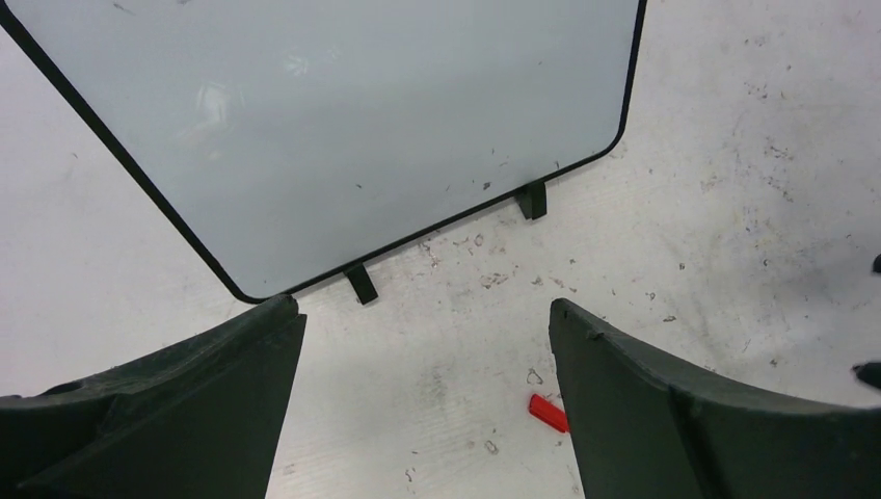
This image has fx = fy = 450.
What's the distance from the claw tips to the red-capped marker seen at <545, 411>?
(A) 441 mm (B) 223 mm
B
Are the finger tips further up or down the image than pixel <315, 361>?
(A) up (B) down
A
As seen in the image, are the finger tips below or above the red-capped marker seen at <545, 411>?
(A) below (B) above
B
